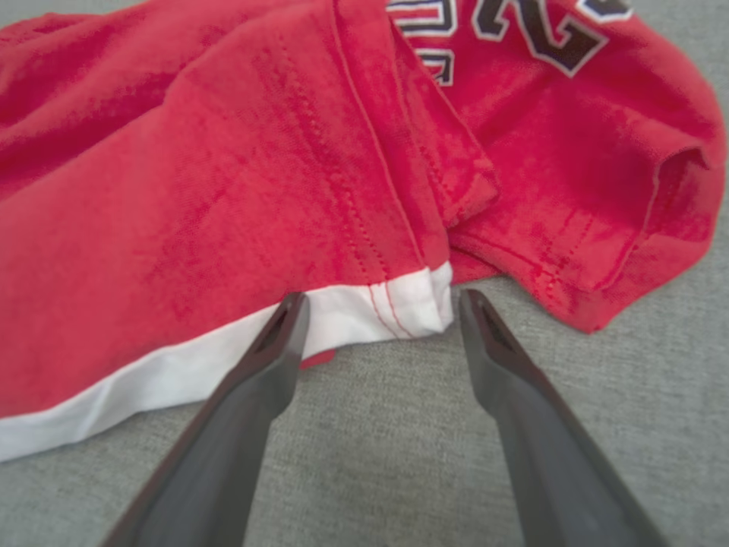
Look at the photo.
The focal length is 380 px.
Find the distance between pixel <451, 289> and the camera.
0.114 meters
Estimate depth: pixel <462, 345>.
0.108 meters
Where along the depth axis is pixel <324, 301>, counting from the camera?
0.104 meters
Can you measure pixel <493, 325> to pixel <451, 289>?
0.025 meters
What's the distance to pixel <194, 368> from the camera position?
0.102 meters
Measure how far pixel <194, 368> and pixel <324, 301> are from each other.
0.040 meters
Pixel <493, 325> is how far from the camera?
0.090 meters
